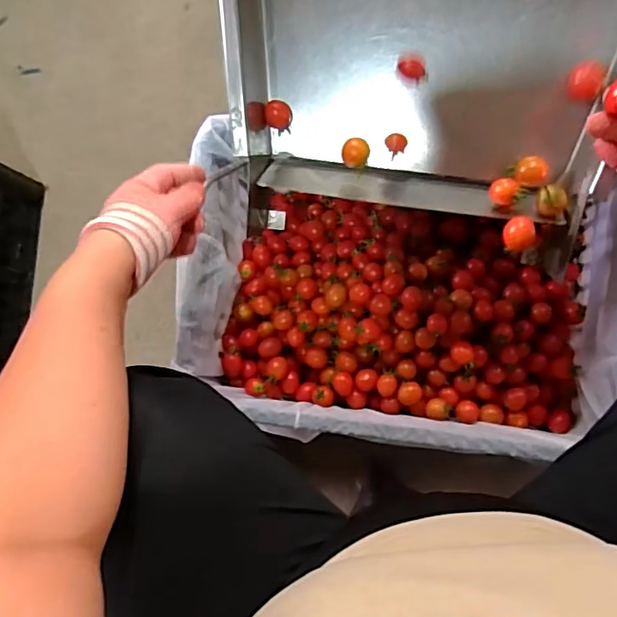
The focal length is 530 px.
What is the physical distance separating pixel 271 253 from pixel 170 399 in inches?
14.00

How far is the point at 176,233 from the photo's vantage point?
429 millimetres

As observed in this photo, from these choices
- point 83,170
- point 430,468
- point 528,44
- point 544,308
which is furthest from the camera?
point 83,170

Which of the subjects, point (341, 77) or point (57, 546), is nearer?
point (57, 546)

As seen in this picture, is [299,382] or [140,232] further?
[299,382]

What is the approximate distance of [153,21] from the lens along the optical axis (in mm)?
1029

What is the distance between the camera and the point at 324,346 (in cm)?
69.7

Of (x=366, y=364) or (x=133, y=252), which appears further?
(x=366, y=364)

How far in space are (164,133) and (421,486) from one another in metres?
0.786

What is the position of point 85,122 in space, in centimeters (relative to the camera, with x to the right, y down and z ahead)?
(-43.1, -35.9, 102.7)

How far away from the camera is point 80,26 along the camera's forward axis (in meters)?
1.029

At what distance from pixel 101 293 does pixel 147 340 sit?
58.8 cm

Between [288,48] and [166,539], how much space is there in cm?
47.0

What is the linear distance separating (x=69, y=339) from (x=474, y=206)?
0.404m

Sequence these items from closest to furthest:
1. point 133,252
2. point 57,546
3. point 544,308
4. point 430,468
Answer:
point 57,546
point 133,252
point 544,308
point 430,468

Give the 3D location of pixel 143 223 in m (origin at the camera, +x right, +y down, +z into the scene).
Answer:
(-0.126, -0.065, 0.405)

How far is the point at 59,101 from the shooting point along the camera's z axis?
3.379 ft

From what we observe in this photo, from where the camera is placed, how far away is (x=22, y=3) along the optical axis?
1042mm

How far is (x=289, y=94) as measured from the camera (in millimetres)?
559

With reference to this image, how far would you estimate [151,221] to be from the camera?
0.409 meters

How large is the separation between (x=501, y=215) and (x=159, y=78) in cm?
79.1

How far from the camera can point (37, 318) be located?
0.352 meters

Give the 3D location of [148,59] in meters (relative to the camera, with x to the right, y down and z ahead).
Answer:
(-0.311, -0.484, 1.033)
